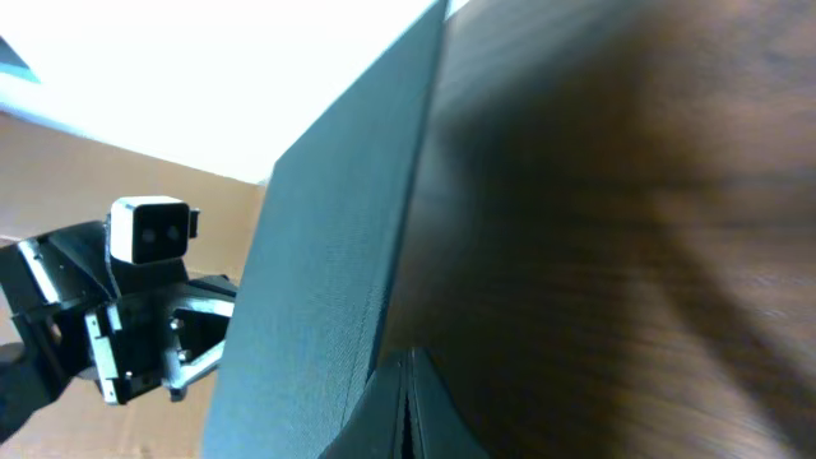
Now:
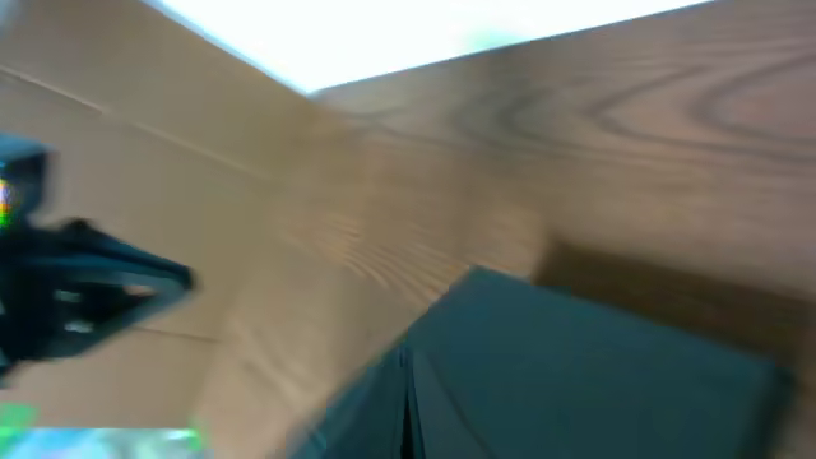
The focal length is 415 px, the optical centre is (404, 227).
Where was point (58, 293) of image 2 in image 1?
moved
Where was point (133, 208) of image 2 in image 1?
hidden
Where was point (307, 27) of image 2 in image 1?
[190, 121]
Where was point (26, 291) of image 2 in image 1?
moved
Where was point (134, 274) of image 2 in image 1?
moved
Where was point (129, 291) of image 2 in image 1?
moved
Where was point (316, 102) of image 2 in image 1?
[258, 188]
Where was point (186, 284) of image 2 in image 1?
moved
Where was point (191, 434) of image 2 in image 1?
out of view
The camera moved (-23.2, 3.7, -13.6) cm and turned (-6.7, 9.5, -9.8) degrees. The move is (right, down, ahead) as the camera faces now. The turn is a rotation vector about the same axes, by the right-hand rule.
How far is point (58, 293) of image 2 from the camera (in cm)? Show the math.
Same point in image 1: it moved, so can't triangulate
Depth by eye ≈ 23.1 cm
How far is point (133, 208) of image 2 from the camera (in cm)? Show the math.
Same point in image 1: hidden, so can't triangulate
Depth by eye ≈ 79.1 cm
